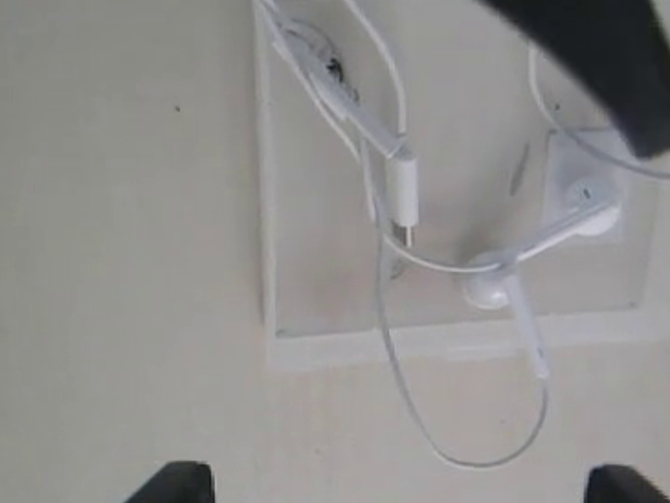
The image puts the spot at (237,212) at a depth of 223mm.
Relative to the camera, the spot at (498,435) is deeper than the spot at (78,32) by 56mm.
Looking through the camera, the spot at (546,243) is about 232mm away.
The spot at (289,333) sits 237mm from the camera.
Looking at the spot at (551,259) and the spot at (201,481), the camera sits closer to the spot at (201,481).
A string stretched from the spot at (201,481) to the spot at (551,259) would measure 154mm.
